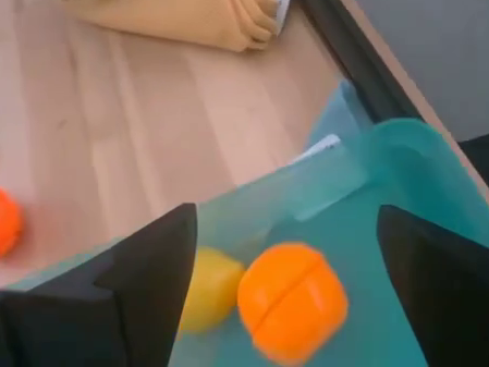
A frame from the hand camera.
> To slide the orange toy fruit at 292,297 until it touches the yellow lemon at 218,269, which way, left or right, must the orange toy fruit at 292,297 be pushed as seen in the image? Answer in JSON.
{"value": "left"}
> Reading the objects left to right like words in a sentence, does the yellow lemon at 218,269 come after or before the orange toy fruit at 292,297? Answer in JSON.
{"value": "before"}
